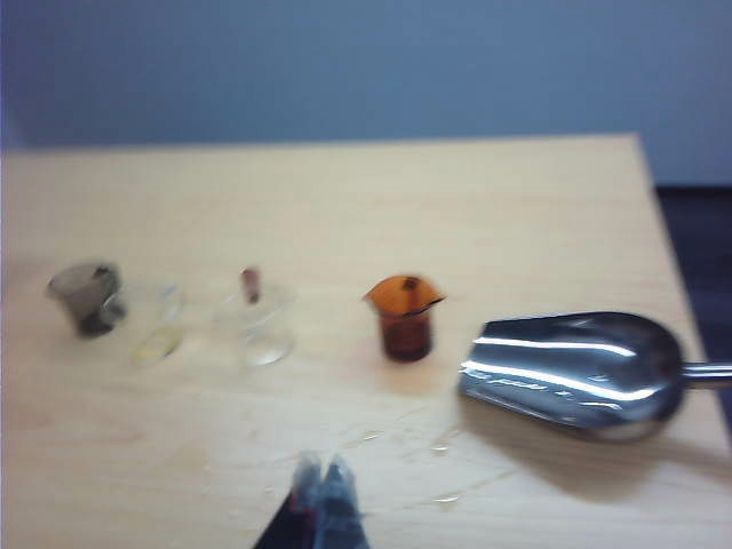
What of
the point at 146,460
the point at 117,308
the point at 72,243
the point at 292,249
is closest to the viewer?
the point at 146,460

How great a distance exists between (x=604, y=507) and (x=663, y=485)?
0.046 m

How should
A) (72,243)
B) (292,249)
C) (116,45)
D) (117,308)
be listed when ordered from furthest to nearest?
(116,45) → (72,243) → (292,249) → (117,308)

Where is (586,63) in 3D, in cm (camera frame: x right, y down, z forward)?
(64.9, -63.6, 158.9)

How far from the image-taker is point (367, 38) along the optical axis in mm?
1662

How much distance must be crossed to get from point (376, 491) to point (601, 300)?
285mm

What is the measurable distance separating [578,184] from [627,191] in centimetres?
5.9

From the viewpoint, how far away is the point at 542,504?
36.0 centimetres

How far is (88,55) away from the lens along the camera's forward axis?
2075 millimetres

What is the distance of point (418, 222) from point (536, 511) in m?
0.384

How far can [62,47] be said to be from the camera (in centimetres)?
208.5

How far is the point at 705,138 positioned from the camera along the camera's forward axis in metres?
1.703

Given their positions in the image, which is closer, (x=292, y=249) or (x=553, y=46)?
(x=292, y=249)

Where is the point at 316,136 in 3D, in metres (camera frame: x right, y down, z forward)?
(-0.213, -0.514, 1.962)

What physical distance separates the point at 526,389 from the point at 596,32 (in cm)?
147.0

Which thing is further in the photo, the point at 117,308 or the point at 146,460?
the point at 117,308

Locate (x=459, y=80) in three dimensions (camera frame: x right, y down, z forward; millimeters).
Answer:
(276, -614, 1666)

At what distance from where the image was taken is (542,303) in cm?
51.5

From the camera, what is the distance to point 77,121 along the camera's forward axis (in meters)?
2.304

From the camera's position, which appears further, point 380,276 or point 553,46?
point 553,46

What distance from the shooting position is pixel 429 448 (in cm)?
40.7

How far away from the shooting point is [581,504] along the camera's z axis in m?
0.357

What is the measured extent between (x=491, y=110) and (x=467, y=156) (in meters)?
1.013
